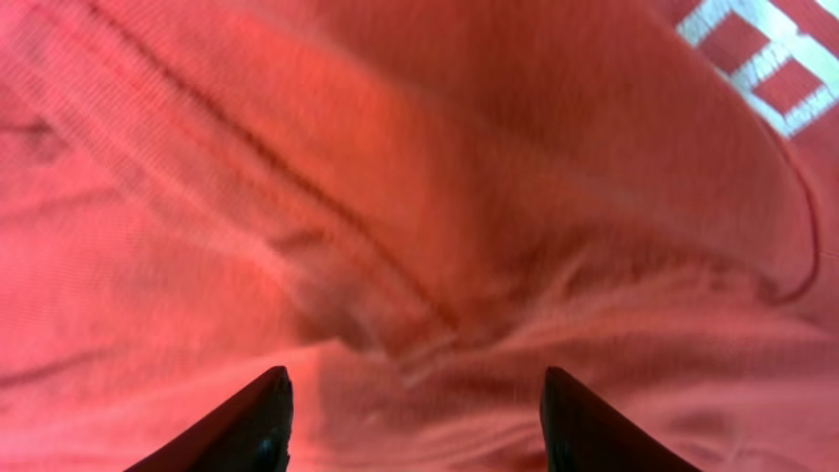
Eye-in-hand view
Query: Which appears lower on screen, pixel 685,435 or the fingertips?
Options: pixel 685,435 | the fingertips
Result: pixel 685,435
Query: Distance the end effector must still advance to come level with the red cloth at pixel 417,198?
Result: 1.7 cm.
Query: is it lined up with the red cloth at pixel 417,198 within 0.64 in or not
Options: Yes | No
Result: No
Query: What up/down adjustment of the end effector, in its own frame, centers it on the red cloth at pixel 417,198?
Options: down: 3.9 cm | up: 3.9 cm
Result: up: 3.9 cm
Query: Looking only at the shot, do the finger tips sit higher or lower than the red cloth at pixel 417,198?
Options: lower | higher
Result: lower
